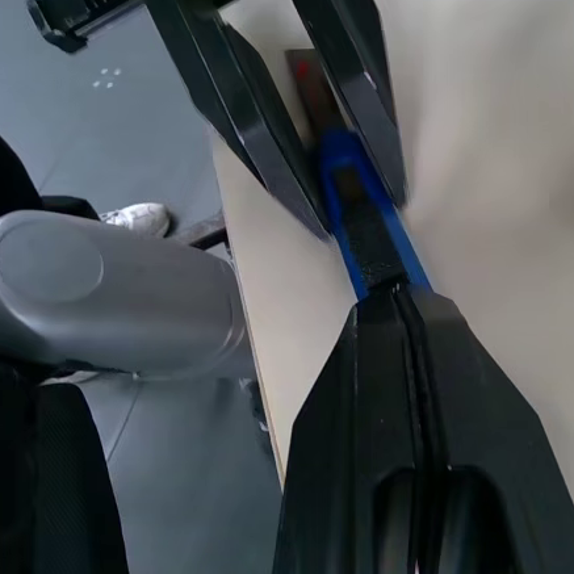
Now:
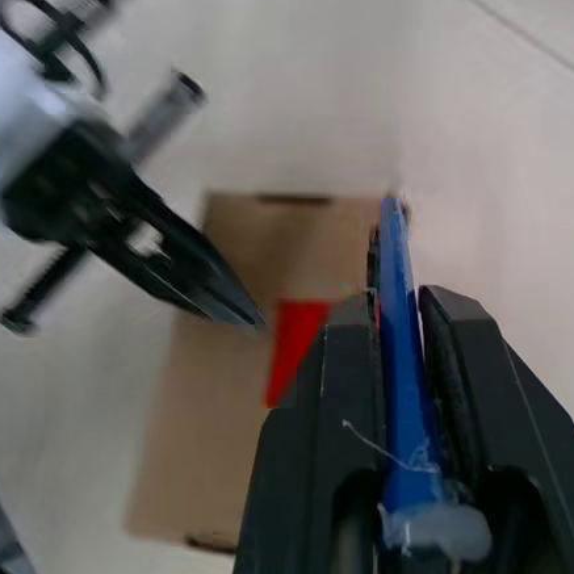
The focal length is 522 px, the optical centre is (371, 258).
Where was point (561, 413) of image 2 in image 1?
on the gripper
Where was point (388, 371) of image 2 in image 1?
on the gripper
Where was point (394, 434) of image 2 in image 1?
on the gripper
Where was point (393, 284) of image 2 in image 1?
on the gripper
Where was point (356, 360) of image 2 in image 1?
on the gripper
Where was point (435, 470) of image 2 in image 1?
on the gripper
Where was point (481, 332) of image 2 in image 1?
on the gripper
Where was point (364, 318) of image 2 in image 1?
on the gripper
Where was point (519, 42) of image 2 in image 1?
out of view
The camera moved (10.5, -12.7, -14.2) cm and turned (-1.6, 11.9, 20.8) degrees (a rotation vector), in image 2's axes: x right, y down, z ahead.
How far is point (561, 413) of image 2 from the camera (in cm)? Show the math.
In image 1: it moves with the camera, so can't triangulate
Estimated depth ≈ 6.5 cm
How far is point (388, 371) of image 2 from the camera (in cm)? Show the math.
In image 1: it moves with the camera, so can't triangulate
Estimated depth ≈ 7.2 cm
